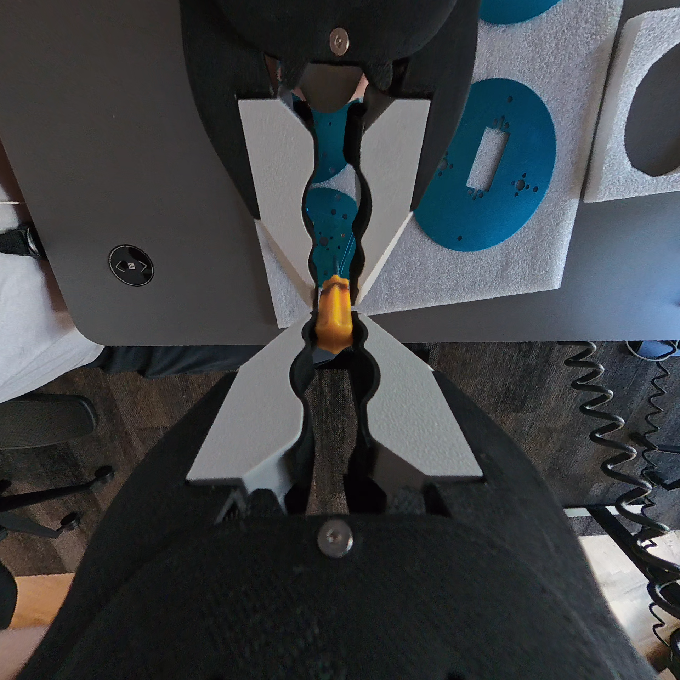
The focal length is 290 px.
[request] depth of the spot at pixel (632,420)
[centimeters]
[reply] Looks like 136.3 centimeters.
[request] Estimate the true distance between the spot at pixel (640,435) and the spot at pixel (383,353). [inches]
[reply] approx 78.4 inches
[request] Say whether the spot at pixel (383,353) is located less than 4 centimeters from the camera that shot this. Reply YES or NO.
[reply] NO
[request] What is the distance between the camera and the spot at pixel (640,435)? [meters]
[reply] Maybe 1.389 meters.
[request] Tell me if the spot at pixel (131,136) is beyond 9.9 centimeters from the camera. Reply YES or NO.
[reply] YES
